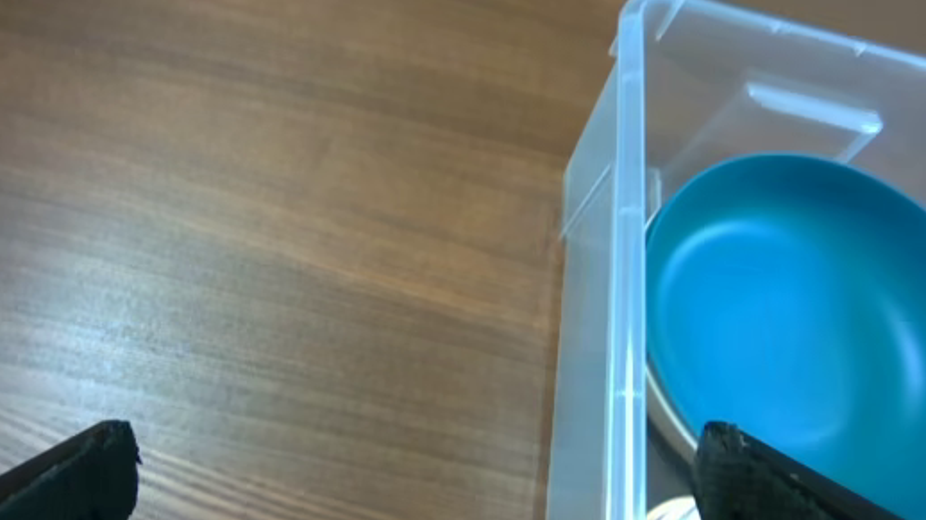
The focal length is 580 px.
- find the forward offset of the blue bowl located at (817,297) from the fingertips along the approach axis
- About 235 mm, forward only.
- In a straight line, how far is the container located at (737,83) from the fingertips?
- Around 343 mm to the container located at (737,83).
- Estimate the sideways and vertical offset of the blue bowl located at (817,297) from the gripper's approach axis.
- The gripper should go 246 mm to the right and 114 mm down.
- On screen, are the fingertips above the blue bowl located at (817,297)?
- No.
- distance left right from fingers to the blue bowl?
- Something like 246 mm to the right.
